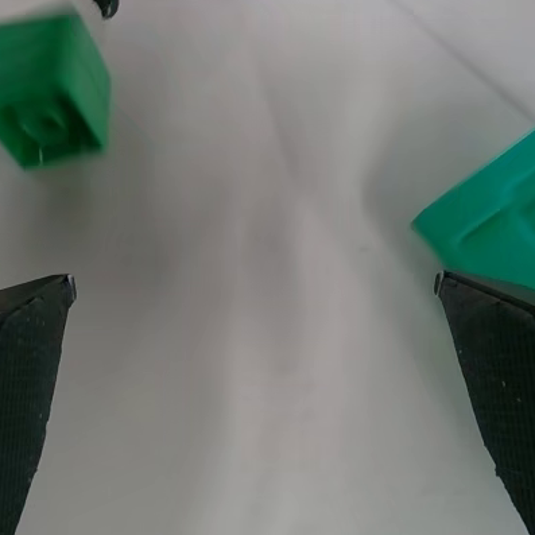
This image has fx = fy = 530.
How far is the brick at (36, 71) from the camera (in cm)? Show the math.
Real size ~ 5.0 cm
Endpoints: (23, 18), (58, 162)
Apparent size = sqrt((58 - 23)**2 + (162 - 18)**2) = 148 px
Depth = focal length * real size / apparent size = 530 * 5.0 / 148 = 17.9 cm
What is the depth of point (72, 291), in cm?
10.2
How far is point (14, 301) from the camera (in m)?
0.080
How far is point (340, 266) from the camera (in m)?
0.207
